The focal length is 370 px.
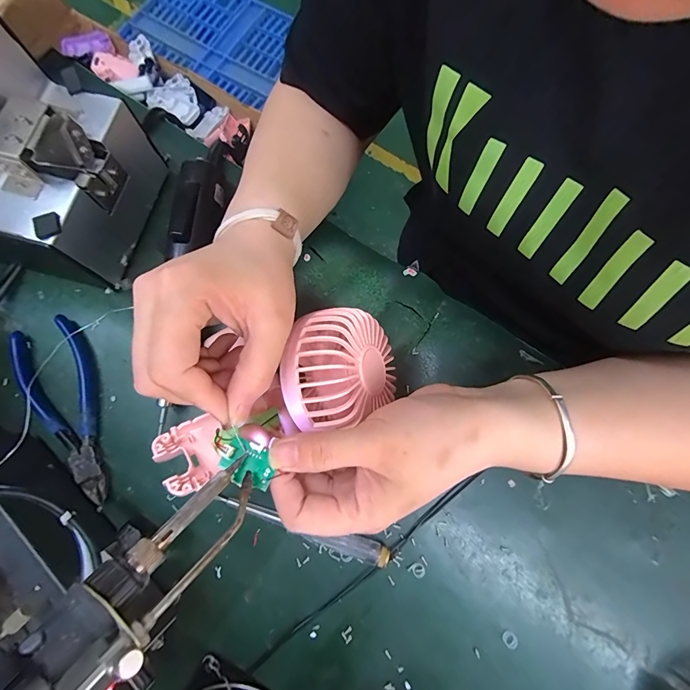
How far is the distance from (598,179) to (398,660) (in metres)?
0.335

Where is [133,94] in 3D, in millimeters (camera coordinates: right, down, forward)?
(-394, -468, 691)

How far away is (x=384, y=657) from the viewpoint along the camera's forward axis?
0.857ft

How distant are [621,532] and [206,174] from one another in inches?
17.07

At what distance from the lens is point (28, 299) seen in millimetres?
319

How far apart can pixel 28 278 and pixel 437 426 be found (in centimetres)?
36.3

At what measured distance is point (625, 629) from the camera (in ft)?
0.857

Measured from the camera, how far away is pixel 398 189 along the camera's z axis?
45.96 inches

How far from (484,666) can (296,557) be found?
150mm

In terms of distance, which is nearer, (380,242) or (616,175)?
(616,175)

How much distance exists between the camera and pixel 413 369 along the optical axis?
309 millimetres

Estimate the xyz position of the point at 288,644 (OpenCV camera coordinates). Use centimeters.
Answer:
(-4.0, 21.3, 26.4)

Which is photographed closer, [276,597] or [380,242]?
[276,597]

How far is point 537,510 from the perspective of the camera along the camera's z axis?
0.925 feet

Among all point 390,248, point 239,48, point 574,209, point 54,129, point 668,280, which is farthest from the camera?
point 390,248

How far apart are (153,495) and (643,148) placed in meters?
0.379

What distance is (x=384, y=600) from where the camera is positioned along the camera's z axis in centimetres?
26.8

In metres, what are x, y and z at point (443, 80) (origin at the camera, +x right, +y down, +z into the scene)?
(0.059, -0.160, 0.224)

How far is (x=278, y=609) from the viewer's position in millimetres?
269

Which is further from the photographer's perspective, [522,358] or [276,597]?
[522,358]

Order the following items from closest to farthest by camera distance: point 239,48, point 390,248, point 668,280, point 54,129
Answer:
1. point 668,280
2. point 54,129
3. point 239,48
4. point 390,248

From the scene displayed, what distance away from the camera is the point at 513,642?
0.260 metres

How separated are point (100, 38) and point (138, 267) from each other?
28.65 inches
